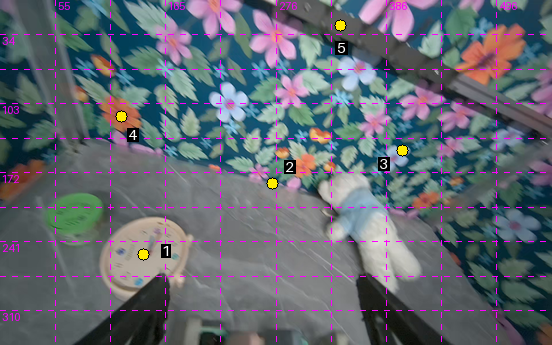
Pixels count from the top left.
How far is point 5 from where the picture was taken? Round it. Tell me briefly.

The camera is 35 cm from point 5.

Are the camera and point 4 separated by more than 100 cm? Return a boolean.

false

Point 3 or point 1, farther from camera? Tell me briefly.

Point 3 is further away.

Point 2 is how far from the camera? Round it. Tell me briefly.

It's about 59 cm away.

